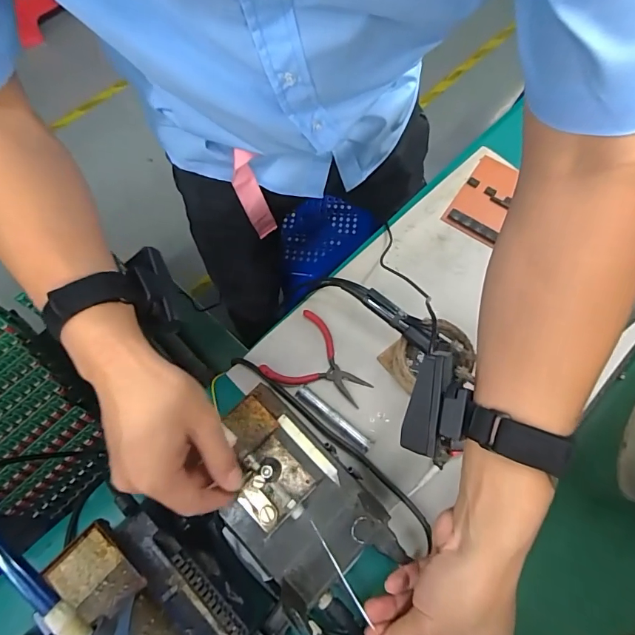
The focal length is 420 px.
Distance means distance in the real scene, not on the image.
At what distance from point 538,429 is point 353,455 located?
9.69 inches

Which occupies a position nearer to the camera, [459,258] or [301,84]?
[301,84]

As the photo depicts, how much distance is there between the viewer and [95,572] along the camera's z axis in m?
0.347

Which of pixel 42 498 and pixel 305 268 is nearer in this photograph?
pixel 42 498

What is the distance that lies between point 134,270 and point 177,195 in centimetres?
128.1

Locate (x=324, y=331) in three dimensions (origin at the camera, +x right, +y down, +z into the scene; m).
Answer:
(0.009, 0.018, 0.511)

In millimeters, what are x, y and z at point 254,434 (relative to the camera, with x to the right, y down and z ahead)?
(-60, 112, 400)

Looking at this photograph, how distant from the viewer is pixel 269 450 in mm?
402

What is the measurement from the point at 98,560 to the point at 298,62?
0.435 metres

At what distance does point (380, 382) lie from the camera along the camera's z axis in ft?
1.617

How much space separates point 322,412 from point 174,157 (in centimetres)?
34.0

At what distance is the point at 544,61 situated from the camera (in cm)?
22.4

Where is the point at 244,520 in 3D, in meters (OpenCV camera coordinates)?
(-0.066, 0.185, 0.381)

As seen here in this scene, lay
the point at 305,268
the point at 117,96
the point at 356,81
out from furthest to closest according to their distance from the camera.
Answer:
the point at 117,96 → the point at 305,268 → the point at 356,81

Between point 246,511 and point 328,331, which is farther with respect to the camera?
point 328,331

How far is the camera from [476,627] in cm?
25.3

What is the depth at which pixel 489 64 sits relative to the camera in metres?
1.518

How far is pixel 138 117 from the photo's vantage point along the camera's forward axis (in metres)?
1.455

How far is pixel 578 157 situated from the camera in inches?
9.40

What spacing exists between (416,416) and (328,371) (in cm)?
21.0

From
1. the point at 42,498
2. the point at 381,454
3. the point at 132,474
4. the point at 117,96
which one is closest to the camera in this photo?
the point at 132,474

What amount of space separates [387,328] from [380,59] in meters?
0.284

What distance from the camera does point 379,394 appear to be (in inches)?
19.28
